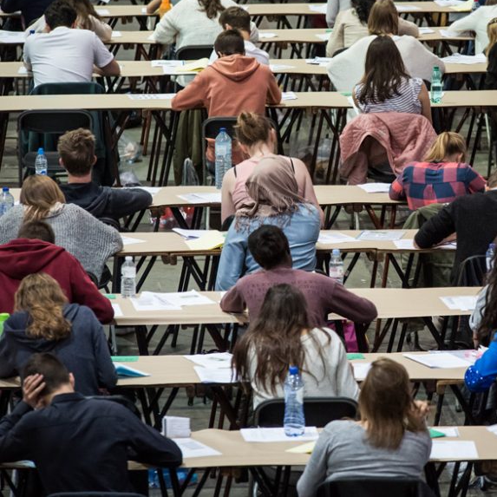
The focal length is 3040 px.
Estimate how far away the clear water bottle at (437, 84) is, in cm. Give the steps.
Edge pixels: (436, 65), (436, 103)
Physical size ~ 24.2 cm
Size in the image = 103 - 65 = 38 px
Depth = focal length * physical size / size in the image = 3040 * 24.2 / 38 = 1936.0 cm
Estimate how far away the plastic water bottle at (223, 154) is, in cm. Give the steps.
Edge pixels: (221, 127), (221, 187)
Physical size ~ 34.2 cm
Size in the image = 187 - 127 = 60 px
Depth = focal length * physical size / size in the image = 3040 * 34.2 / 60 = 1732.8 cm
